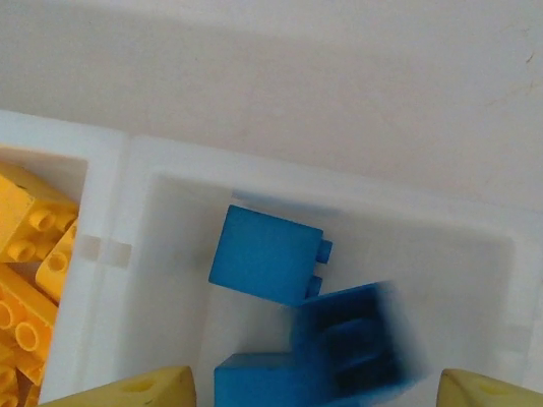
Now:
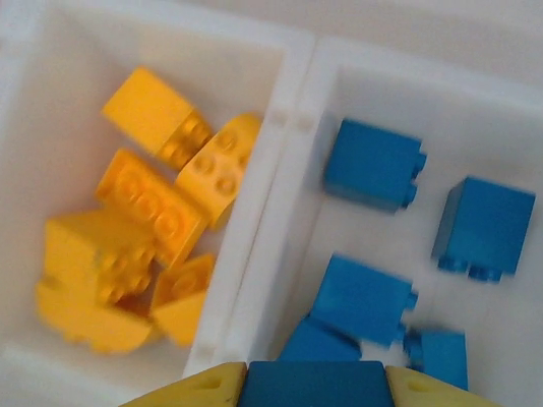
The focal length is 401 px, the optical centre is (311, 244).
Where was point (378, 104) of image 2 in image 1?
[232, 199]
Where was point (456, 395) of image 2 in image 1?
on the gripper
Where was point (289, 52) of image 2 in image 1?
[95, 159]
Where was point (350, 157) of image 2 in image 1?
[221, 249]
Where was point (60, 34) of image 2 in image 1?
out of view
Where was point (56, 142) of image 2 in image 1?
out of view
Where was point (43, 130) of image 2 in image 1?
out of view
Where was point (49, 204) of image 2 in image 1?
out of view
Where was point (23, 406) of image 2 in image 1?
out of view
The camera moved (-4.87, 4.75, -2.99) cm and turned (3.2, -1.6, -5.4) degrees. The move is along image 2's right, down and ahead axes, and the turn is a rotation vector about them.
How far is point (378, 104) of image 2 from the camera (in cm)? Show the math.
Match in image 1: (232, 199)
Lens distortion: small
Without the rotation = (232, 199) rotated by (-3.2, 1.6, 5.4) degrees = (247, 215)
Shift in x = 247 - 378 = -131 px
Pixels from centre = 247 - 311 = -64 px
Depth = (focal length * move right - pixels from centre * move ahead) / shift = (401 * (-4.87) - (-64) * (-2.99)) / (-131) = (-1952.87 - 191.36) / (-131) = -2144.23 / (-131) = 16.4 cm
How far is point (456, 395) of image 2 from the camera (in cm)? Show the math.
Match in image 1: it moves with the camera, so can't triangulate
Depth ≈ 7.6 cm
